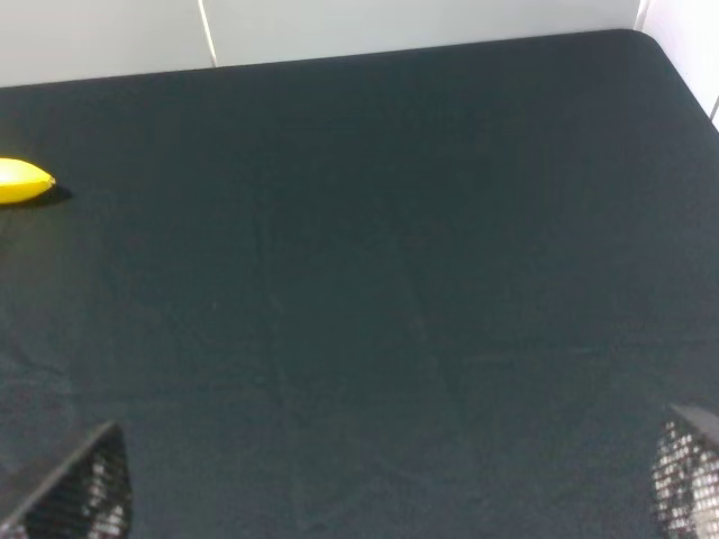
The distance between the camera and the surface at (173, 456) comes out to 39.6 centimetres.
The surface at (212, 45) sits 65.8 centimetres from the camera.
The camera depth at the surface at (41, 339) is 45.5 centimetres.
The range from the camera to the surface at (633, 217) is 50.2 centimetres.
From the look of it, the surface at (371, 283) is 47.4 centimetres from the camera.
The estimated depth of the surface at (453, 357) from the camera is 43.0 centimetres.
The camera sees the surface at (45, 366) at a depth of 44.0 centimetres.
